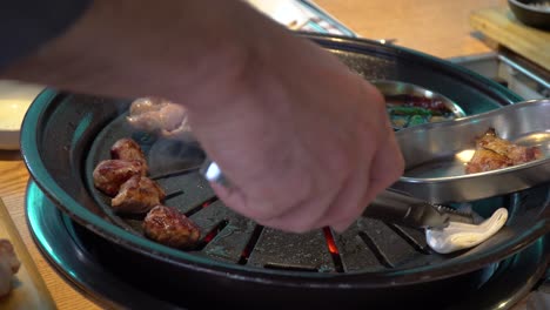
The real-world distance between the small bowl at (414,105) and the metal tongs at (383,206) is approximately 25.7 centimeters.
The distance separating the browned meat chunk at (498,154) and the grill grate at (253,235) is roughly 19.6 centimeters.
From the camera's viewpoint, the closer of the small bowl at (414,105) and the metal tongs is the metal tongs.
